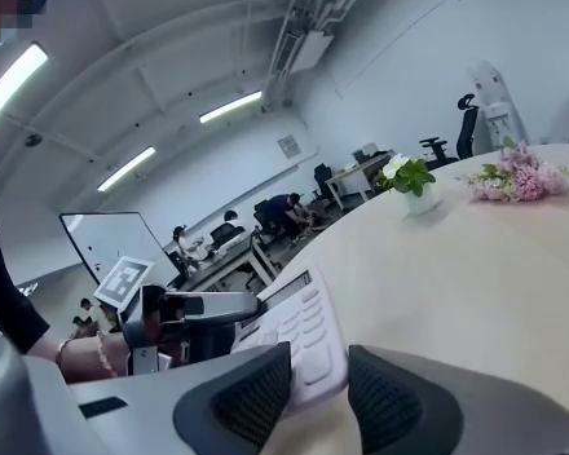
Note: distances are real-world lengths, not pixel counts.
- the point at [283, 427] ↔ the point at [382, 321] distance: 0.6 feet
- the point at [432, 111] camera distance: 6.7 feet
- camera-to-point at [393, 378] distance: 0.2 feet
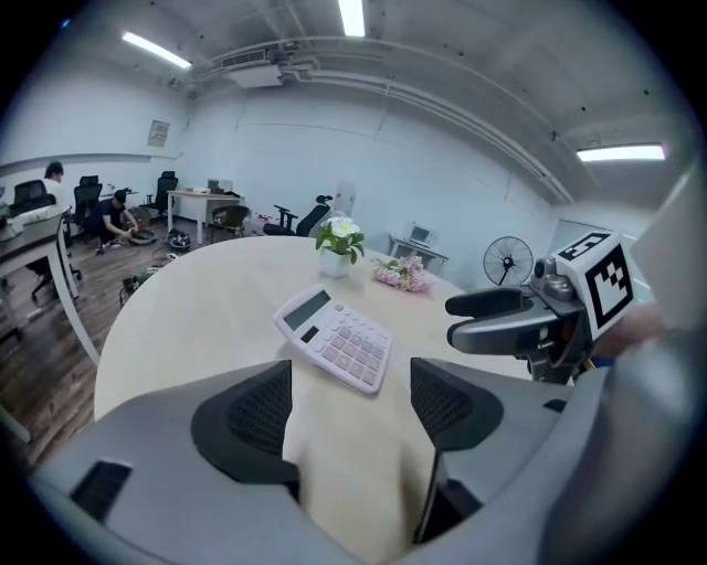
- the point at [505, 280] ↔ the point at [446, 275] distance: 3.4 feet
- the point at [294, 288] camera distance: 1.1 feet
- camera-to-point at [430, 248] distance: 7.8 feet
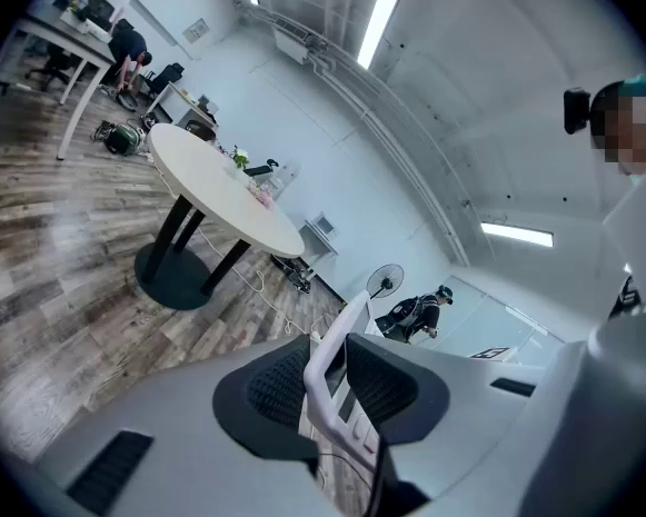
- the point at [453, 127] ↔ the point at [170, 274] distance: 14.6 feet
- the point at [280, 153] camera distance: 9.8 feet
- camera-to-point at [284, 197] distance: 10.5 feet
